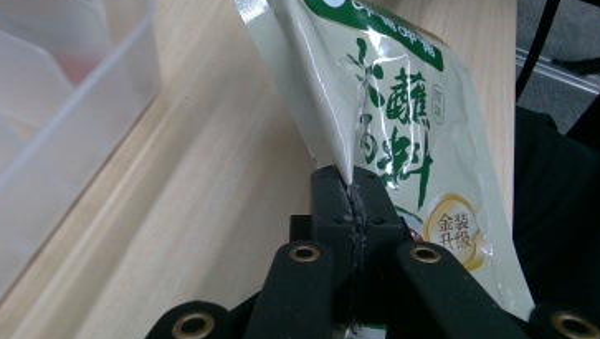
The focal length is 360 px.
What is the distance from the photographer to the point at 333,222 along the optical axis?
81 mm

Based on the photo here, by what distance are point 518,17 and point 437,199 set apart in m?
1.445

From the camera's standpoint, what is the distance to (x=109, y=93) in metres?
0.144

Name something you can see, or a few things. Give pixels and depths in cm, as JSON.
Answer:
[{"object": "pouch", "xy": [382, 116], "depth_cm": 11.8}]

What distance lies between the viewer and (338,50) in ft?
0.378

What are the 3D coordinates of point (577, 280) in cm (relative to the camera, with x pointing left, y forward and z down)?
(-18.1, 22.6, 7.2)

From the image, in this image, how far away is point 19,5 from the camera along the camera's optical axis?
0.493 feet

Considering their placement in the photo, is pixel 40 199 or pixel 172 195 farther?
pixel 172 195

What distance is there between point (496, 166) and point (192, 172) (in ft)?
0.528

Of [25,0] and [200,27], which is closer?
[25,0]

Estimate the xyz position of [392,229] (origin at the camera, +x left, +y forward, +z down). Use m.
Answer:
(-0.021, 0.080, 0.013)

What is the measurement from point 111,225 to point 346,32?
0.125 m

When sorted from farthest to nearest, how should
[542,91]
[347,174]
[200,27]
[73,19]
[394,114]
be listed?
[542,91] → [200,27] → [73,19] → [394,114] → [347,174]

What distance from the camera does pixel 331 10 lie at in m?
0.116

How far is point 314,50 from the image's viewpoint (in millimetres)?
100

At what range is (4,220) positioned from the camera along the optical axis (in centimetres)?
11.4

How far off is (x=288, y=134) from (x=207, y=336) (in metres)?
0.142

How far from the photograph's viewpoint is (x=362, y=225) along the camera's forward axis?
8.2cm
